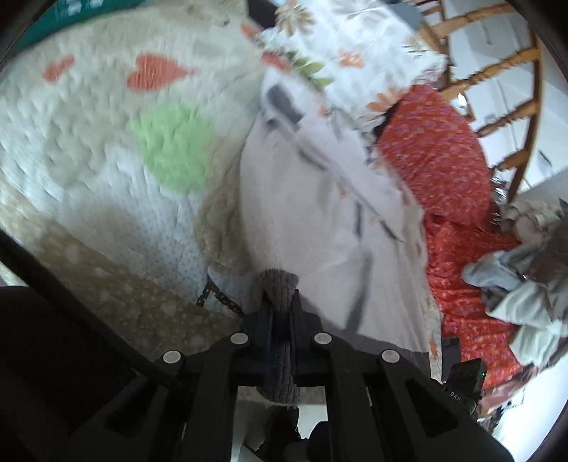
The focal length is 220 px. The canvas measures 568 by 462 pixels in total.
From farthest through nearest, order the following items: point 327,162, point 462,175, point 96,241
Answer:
point 462,175 → point 327,162 → point 96,241

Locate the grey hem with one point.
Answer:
(279, 284)

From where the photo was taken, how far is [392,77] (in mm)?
410

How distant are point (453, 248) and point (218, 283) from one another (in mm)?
965

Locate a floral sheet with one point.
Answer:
[337,46]

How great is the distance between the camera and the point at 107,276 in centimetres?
10.6

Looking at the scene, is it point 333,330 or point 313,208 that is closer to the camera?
point 333,330

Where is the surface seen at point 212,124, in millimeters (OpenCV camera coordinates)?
(-71, -118, 196)

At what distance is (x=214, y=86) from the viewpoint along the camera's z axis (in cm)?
21.8

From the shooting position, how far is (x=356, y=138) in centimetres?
45.8

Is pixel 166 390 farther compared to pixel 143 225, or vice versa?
pixel 143 225

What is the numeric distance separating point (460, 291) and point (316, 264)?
754mm

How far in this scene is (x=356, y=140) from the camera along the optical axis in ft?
1.482

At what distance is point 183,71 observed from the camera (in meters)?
0.185

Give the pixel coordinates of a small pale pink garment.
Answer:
(320,220)

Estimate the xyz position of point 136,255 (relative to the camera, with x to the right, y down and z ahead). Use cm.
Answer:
(-9.8, 1.2, 12.6)

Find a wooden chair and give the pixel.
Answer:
(536,89)

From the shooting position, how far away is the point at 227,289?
159 millimetres

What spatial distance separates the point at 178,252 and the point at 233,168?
9.7cm

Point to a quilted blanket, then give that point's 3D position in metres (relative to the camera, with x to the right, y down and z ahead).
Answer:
(107,149), at (-0.133, -0.067, 0.117)

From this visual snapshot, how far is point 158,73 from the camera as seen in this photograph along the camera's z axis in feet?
0.529

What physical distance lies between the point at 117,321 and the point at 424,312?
0.687m
